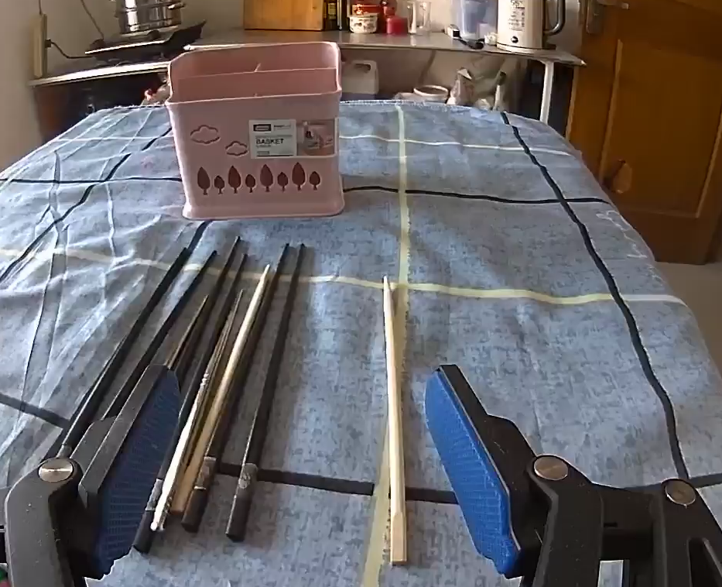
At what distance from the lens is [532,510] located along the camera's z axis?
0.244 ft

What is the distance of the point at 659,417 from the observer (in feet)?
0.749

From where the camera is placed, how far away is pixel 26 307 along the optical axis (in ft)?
0.965

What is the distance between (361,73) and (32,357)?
1.558 meters

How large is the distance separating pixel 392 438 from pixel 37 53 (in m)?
1.778

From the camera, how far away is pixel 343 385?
10.20 inches

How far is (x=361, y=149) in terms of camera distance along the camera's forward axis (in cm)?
54.6

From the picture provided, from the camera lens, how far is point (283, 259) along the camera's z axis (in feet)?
1.157

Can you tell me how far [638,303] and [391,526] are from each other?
0.242 m

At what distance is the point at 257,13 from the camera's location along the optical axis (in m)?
1.514

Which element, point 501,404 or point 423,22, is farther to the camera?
point 423,22

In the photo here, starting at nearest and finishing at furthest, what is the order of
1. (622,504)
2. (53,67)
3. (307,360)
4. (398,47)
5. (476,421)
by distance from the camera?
(622,504) → (476,421) → (307,360) → (398,47) → (53,67)

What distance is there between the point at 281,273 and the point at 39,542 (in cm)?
29.3

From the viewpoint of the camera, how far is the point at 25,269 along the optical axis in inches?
13.06

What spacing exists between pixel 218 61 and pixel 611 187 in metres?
1.522

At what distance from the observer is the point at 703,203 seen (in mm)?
1490

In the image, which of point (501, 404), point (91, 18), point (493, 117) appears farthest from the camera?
point (91, 18)

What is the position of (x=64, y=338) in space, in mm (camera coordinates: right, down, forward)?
(-196, 34, 274)

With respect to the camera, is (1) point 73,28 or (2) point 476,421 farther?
(1) point 73,28

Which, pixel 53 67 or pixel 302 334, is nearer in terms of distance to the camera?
pixel 302 334

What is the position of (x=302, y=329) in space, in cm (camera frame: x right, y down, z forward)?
(-3.6, 2.2, 29.4)

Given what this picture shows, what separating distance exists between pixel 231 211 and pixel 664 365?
1.200ft

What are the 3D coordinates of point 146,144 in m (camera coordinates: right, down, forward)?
(-0.286, -0.199, 0.572)
